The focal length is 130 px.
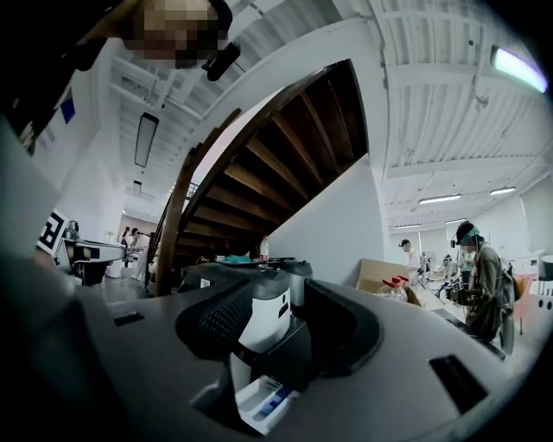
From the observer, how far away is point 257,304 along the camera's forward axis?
0.521 m

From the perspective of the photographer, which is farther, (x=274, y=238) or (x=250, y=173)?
(x=274, y=238)

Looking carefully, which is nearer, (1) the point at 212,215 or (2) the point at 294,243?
(1) the point at 212,215

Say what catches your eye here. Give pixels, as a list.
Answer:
- drawer [258,404]

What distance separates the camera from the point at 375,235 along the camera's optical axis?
130.5cm

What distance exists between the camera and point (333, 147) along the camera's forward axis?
135.2 centimetres

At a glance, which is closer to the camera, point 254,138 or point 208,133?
point 254,138

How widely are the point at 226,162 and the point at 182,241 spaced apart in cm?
112.9

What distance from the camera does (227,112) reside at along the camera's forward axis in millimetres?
974

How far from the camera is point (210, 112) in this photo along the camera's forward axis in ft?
3.131

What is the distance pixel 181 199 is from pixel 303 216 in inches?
60.26

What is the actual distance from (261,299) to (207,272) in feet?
1.080

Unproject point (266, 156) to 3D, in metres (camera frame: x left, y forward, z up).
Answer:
(0.087, 1.055, 0.513)

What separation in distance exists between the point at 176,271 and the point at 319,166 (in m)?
2.223

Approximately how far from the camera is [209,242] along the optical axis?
5.444 feet

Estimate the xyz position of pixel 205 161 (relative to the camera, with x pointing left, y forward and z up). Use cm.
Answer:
(77.4, 125.3, 59.5)

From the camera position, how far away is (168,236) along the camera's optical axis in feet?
3.637

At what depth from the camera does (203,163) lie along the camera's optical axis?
4.168 ft
